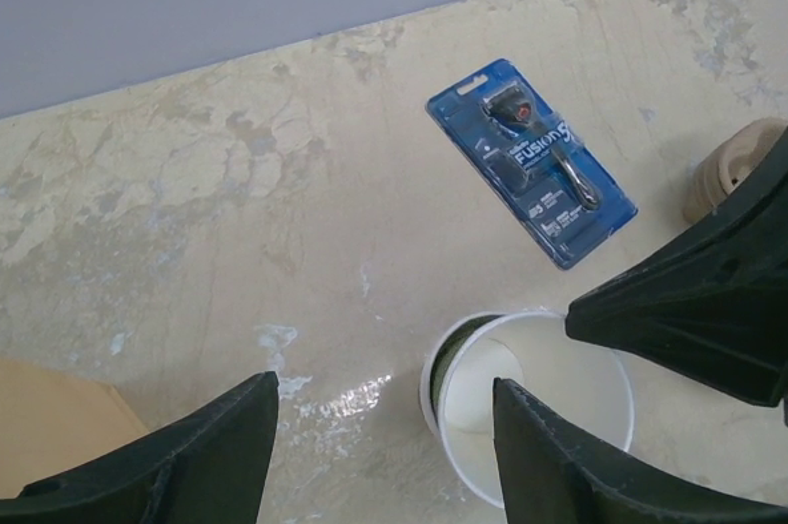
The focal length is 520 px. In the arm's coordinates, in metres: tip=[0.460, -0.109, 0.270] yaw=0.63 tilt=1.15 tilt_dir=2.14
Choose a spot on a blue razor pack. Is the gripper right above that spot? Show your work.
Blue razor pack: pixel (523, 148)
Spot straight below the gripper: (351, 432)
Offset right in the picture ≈ 0.138 m
Offset up in the picture ≈ 0.237 m
Picture right, in the arm's axes = (cos(yaw), sin(yaw)) = (cos(0.63), sin(0.63)) = (0.808, 0.589)
Picture up, in the arm's axes = (-sin(yaw), cos(yaw)) = (-0.589, 0.808)
Move = offset right · picture right + offset up · picture up = 0.138 · (0.808, 0.589) + 0.237 · (-0.589, 0.808) = (-0.028, 0.273) m
Goal = tip + move = (0.460, -0.109) + (-0.028, 0.273) = (0.432, 0.164) m
Distance to move = √((-0.028)² + 0.273²) = 0.274 m
Lined up (within 0.02 m)? 0.274 ≥ 0.02, so no
